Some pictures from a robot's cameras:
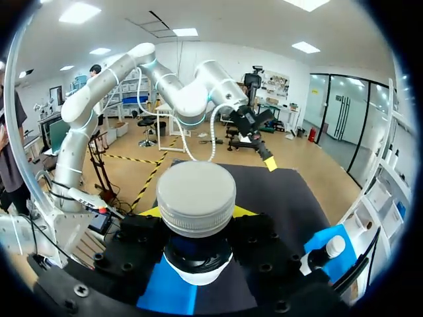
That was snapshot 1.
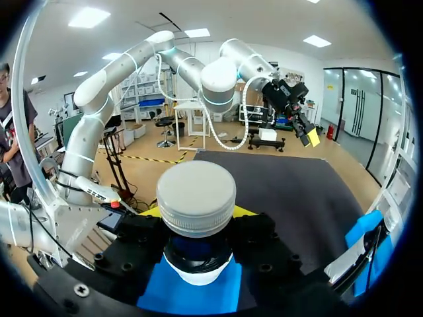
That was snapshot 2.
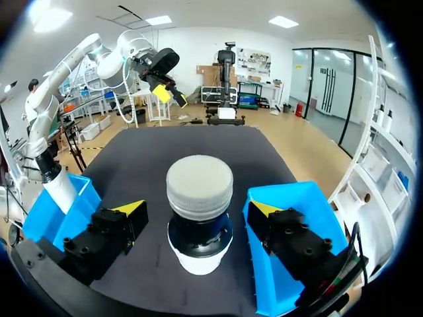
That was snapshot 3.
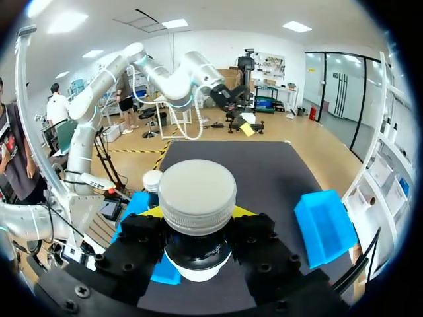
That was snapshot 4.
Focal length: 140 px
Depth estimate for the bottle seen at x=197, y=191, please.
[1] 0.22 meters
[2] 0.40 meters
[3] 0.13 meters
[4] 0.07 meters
4
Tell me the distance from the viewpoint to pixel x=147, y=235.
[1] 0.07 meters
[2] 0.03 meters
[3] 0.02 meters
1
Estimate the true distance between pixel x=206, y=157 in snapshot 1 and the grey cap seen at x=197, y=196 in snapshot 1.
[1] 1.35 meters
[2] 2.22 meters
2
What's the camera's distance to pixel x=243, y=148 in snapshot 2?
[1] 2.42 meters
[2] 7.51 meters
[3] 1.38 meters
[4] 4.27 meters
1
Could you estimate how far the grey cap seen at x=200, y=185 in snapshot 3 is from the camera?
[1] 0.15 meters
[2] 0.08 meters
2
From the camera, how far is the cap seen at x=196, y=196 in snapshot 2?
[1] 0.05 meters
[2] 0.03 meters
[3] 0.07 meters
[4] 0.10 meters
3
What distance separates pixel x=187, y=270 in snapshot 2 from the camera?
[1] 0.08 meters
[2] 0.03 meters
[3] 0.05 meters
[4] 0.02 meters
1
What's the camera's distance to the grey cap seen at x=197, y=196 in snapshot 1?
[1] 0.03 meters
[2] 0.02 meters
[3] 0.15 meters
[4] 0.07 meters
4
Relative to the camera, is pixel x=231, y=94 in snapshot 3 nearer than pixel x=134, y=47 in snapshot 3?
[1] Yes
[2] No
2
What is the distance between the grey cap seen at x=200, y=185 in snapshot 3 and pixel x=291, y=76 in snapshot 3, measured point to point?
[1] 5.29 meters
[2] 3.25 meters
1
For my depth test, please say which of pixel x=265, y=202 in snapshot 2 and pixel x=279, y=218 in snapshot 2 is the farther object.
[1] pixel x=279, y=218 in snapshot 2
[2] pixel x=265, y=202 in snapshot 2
2
